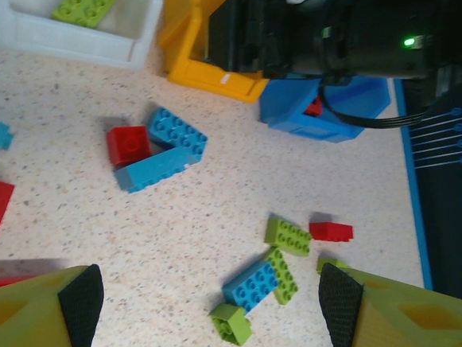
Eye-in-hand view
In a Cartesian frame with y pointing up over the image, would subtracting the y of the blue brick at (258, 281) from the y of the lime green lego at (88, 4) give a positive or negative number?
positive
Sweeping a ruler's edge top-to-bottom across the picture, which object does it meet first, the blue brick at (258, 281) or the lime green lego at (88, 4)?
the lime green lego
